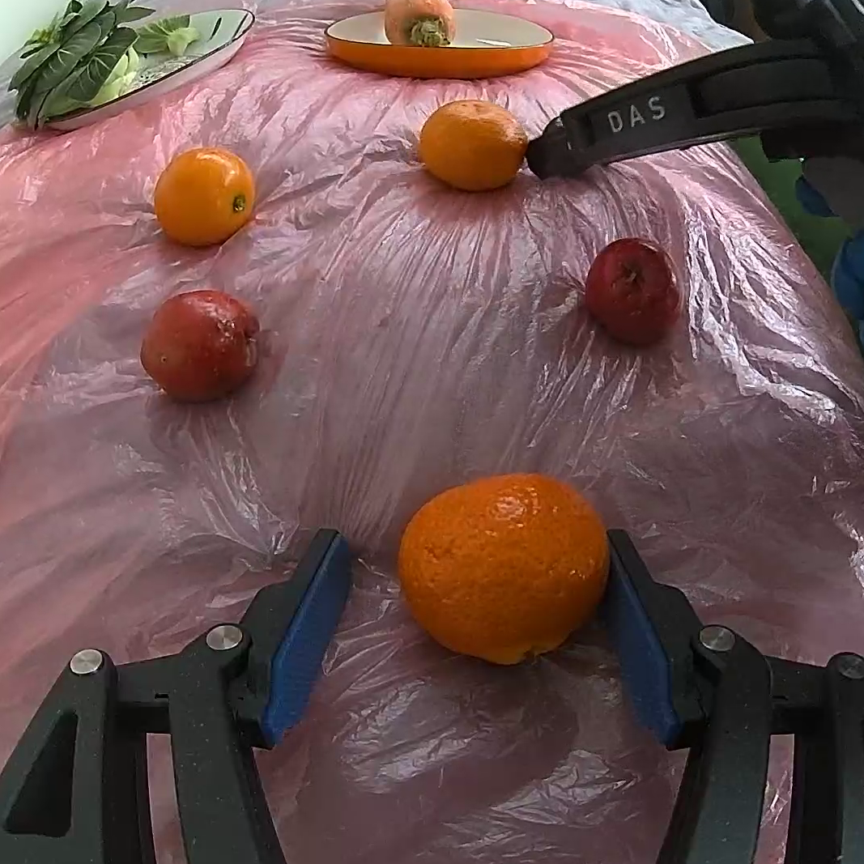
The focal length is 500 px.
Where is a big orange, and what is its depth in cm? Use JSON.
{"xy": [503, 564], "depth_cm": 8.8}
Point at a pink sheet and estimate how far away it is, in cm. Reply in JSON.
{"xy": [84, 521], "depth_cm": 9.4}
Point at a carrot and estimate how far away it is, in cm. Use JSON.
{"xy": [417, 16], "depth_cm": 24.4}
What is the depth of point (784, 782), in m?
0.077
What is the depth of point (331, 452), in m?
0.117
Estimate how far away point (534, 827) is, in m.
0.074
